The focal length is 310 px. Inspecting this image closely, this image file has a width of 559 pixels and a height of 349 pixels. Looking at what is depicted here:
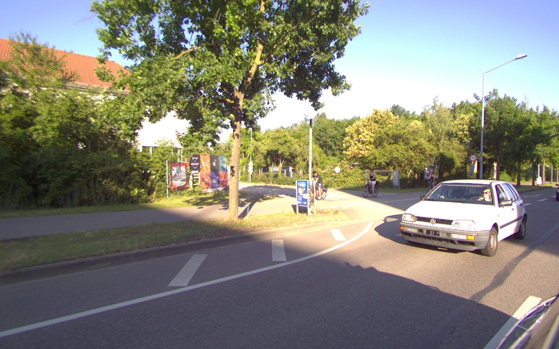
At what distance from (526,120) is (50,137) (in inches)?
1390

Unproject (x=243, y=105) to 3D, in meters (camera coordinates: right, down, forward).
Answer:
(-1.02, -1.87, 8.55)

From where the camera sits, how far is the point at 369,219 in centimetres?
1024

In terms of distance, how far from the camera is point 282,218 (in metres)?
9.59

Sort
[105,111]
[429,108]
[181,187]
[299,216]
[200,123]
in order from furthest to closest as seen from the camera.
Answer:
[429,108], [181,187], [299,216], [200,123], [105,111]

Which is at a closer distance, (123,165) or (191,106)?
(191,106)

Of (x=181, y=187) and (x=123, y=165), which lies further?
(x=181, y=187)

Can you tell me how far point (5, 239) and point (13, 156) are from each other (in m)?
9.78

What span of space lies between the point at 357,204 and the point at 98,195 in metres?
11.2

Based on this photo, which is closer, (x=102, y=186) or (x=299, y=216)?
(x=299, y=216)

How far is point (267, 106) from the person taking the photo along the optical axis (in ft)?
28.5

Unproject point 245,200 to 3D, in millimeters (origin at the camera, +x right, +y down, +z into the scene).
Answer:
(-1701, 1268, 15399)

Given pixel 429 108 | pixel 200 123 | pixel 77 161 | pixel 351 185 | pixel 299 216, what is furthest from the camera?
pixel 429 108

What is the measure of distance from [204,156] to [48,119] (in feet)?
29.0

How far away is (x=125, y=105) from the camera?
6598 mm

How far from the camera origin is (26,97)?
47.7 feet

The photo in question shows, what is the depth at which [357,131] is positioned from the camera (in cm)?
3872

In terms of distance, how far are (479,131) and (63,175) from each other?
33.0 meters

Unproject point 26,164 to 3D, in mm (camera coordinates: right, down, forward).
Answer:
(-10709, -389, 12884)

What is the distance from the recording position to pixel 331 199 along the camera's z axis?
1679 cm

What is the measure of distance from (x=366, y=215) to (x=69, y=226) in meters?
9.06

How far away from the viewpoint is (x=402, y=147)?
34.1 m

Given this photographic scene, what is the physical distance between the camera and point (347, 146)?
3818cm
